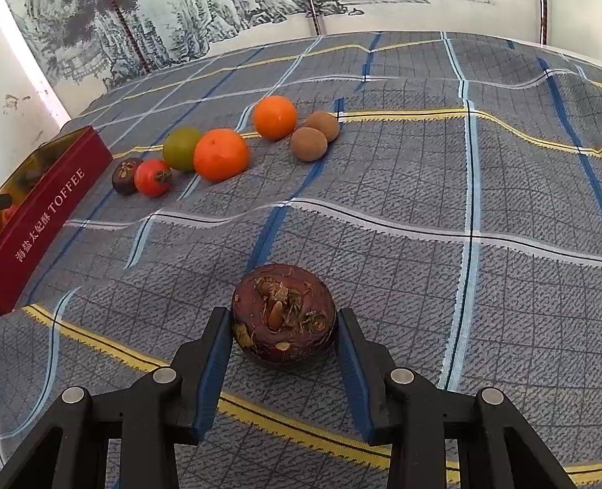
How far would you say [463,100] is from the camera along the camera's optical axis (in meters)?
0.20

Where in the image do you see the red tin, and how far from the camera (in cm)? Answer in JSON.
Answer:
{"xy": [40, 215], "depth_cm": 22.3}

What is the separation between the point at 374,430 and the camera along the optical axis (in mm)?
66

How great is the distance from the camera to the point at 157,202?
0.23 metres

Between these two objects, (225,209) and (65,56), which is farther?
(65,56)

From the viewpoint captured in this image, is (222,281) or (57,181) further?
(57,181)

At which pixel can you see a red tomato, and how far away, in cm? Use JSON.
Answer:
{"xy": [153, 177], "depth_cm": 21.6}

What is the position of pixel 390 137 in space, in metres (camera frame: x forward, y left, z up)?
(0.203, -0.063, 0.074)

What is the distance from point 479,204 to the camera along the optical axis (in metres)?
0.16

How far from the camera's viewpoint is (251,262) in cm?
16.1

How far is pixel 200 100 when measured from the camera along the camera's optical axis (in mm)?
360

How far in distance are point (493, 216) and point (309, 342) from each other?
12.2cm

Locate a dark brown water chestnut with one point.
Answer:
[284,320]

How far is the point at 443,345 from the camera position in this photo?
0.12 metres

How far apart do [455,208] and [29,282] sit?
343 mm

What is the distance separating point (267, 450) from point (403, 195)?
0.15 metres

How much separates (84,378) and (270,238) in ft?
0.45

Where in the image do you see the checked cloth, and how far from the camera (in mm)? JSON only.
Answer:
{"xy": [484, 296], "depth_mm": 125}

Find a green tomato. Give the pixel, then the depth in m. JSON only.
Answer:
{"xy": [181, 147], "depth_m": 0.224}

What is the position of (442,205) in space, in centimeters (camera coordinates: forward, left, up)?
(16.2, -7.9, 2.1)

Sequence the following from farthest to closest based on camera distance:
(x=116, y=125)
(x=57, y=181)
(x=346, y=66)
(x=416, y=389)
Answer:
1. (x=116, y=125)
2. (x=346, y=66)
3. (x=57, y=181)
4. (x=416, y=389)

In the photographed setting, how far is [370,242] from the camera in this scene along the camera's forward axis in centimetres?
15.8
